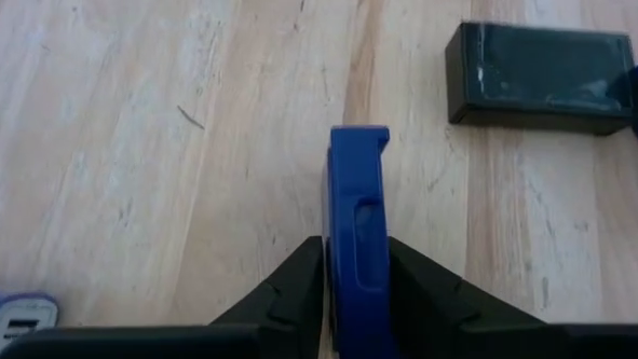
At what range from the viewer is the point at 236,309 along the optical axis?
0.063 metres

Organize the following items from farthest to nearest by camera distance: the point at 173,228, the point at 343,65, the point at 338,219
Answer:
1. the point at 343,65
2. the point at 173,228
3. the point at 338,219

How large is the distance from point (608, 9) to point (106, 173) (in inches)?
8.07

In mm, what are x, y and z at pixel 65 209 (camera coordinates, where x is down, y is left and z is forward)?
(10, 83, 112)

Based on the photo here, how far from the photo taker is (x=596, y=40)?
4.77 inches

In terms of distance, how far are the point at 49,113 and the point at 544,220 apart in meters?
0.175

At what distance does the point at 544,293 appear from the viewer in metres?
0.110

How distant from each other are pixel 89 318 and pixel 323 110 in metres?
0.101

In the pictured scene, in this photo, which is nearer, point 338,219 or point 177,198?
point 338,219

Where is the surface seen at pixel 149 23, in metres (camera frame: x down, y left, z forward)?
(-0.060, 0.065, 0.134)

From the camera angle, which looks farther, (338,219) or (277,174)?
(277,174)

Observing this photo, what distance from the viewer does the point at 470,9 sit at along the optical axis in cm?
14.3

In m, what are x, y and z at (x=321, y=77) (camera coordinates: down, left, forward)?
(-0.038, -0.001, 0.130)

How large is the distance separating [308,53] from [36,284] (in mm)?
119

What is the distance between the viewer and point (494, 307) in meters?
0.062

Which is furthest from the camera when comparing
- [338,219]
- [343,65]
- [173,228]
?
[343,65]

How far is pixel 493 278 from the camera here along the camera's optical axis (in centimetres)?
11.1

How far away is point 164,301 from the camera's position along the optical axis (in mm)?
106

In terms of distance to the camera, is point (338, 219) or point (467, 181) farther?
point (467, 181)

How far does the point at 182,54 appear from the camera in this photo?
131 millimetres

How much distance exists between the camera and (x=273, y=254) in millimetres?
111

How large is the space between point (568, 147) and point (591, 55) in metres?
0.031

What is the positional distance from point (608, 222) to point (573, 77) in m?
0.050
